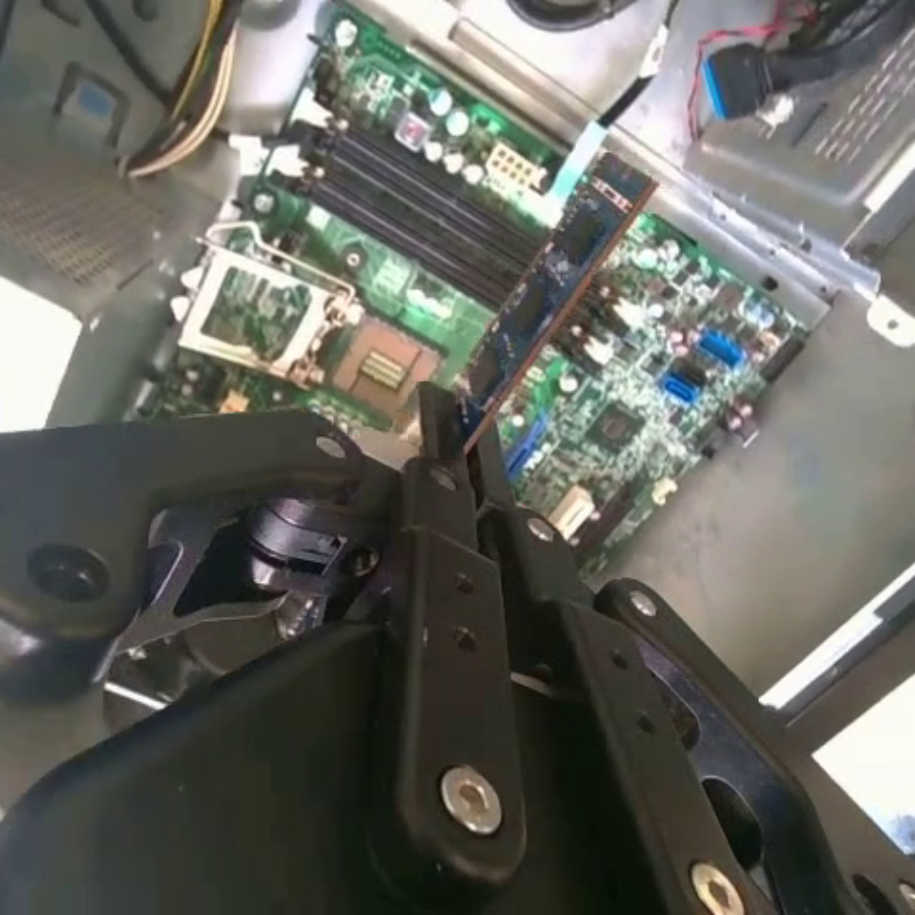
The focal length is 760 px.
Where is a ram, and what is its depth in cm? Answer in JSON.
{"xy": [557, 284], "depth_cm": 13.7}
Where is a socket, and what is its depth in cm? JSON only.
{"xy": [380, 357], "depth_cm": 34.7}
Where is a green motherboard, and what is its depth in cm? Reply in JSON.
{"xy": [652, 380], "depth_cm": 35.2}
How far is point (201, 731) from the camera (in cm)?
6.5
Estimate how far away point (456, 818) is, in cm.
6.0
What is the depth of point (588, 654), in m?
0.09
